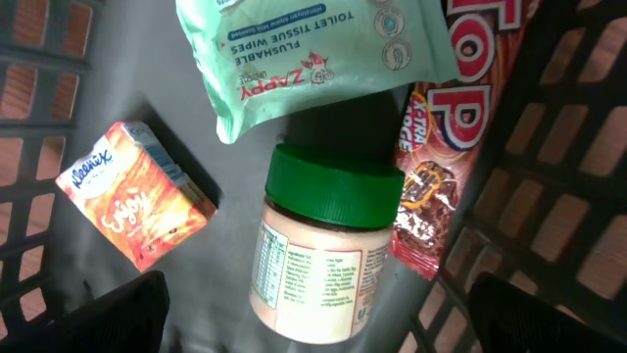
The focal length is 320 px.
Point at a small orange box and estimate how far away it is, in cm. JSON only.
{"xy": [124, 184], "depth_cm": 17.3}
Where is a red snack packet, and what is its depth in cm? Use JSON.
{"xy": [452, 107], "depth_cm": 16.3}
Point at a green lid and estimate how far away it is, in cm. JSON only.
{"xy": [340, 190], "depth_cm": 12.8}
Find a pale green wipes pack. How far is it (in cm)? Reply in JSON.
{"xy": [292, 55], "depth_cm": 15.3}
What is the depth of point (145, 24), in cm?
18.3
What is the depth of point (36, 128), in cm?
16.3
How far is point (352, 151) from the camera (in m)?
0.192
